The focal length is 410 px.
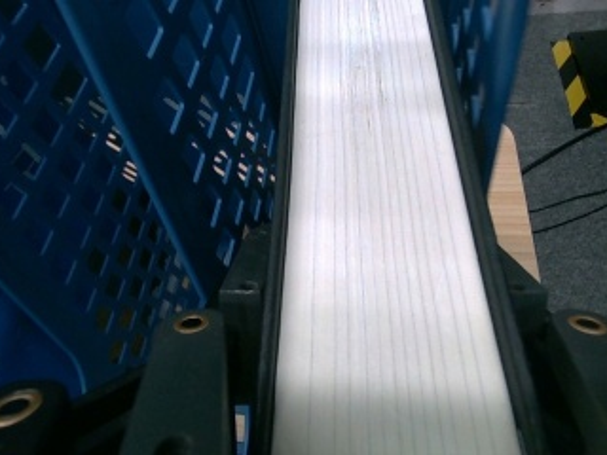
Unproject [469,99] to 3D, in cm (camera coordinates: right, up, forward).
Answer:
(3.6, 2.8, 8.7)

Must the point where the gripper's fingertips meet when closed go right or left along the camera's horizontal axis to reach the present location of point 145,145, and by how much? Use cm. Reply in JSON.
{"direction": "left", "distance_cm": 5.4}

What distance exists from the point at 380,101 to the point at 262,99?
103mm

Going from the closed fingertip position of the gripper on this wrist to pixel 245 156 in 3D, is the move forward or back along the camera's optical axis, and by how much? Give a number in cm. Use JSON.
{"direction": "forward", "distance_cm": 5.7}

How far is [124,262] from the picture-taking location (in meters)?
0.231

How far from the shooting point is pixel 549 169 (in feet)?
3.205

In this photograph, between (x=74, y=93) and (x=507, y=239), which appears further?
(x=507, y=239)

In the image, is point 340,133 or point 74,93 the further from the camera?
point 74,93

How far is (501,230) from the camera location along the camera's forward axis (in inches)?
11.75

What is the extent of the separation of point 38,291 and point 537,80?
1285 mm

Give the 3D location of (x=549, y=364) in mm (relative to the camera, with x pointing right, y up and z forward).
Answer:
(43, -24, 69)

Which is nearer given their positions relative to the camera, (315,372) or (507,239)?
(315,372)

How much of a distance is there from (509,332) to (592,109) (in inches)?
48.26

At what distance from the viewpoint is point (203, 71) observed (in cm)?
13.4

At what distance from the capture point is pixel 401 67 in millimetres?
94

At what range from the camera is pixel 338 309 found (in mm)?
73

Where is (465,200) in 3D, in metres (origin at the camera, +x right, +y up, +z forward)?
(0.032, 0.005, 0.079)

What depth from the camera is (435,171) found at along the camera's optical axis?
0.271 feet

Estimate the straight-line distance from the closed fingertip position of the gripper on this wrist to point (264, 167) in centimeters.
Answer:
8.8

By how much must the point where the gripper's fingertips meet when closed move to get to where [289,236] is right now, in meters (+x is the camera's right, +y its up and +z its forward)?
(-0.018, 0.005, -0.031)

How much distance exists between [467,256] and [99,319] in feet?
0.647

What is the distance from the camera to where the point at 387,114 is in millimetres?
90

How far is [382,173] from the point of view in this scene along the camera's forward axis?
8.5cm

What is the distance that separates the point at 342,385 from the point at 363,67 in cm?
7.1

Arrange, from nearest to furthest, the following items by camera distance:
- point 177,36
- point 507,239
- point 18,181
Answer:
point 177,36
point 18,181
point 507,239

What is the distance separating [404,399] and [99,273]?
0.189m

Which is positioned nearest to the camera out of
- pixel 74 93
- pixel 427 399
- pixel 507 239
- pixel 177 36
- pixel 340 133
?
pixel 427 399
